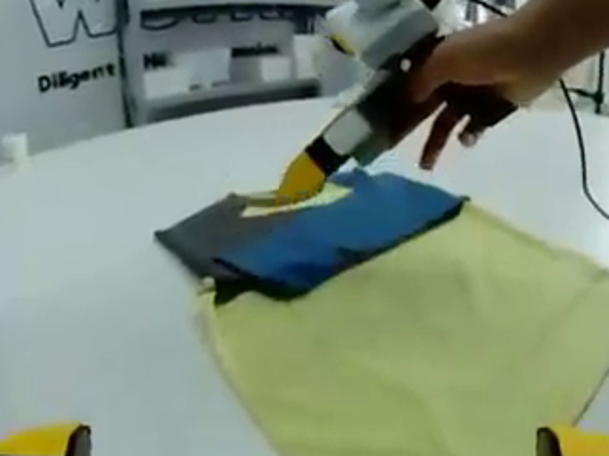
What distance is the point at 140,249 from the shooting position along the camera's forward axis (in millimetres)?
394

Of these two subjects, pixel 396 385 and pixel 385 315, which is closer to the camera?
pixel 396 385

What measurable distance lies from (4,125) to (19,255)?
2.299 metres

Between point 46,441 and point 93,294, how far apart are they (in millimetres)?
271

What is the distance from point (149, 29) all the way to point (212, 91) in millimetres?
769

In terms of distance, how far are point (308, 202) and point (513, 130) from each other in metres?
0.739

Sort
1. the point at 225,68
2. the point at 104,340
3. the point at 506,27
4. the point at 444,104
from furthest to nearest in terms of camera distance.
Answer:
the point at 225,68
the point at 444,104
the point at 104,340
the point at 506,27

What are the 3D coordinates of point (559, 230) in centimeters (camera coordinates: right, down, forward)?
(30.6, -0.1, 41.3)

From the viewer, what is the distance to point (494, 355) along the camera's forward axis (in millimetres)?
243

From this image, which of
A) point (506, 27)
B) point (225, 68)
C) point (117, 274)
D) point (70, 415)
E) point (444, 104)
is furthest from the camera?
point (225, 68)

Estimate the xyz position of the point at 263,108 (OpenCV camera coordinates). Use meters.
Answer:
(-0.125, -0.359, 1.161)

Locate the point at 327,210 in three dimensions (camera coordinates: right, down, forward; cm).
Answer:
(2.6, -2.0, 45.4)

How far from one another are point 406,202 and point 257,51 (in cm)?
276.0

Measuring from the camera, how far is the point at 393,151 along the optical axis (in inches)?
27.88

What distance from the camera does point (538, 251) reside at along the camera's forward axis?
0.368 metres

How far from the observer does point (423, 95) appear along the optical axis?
0.272 meters

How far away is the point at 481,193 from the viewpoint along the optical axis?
0.520 meters

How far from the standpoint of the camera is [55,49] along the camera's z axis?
200.4cm

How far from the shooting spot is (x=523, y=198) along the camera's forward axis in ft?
1.640

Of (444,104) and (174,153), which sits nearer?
(444,104)

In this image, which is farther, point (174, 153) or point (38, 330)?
point (174, 153)

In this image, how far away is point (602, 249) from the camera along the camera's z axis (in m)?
0.368

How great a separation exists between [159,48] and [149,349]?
2674 mm
